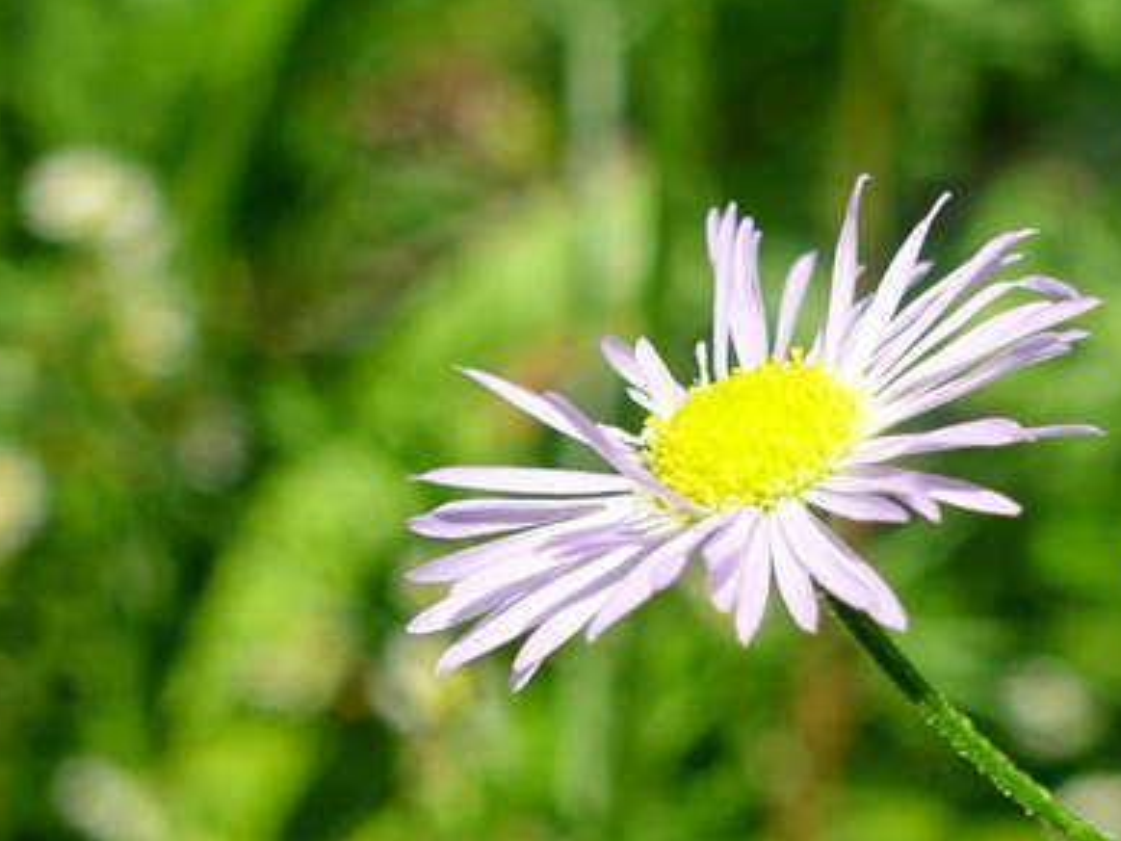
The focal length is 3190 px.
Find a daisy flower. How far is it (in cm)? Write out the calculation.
Pixel: (746, 449)
Edge pixels: (411, 622), (1070, 287)
Size in the image = sqrt((1070 - 411)**2 + (622 - 287)**2) = 739 px
Real size ~ 2.6 cm
Distance = focal length * real size / size in the image = 3190 * 2.6 / 739 = 11.2 cm
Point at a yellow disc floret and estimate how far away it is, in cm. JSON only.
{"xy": [755, 434], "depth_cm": 11.3}
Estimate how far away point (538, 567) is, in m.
0.10
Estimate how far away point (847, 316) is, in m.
0.11
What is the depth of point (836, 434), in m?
0.11
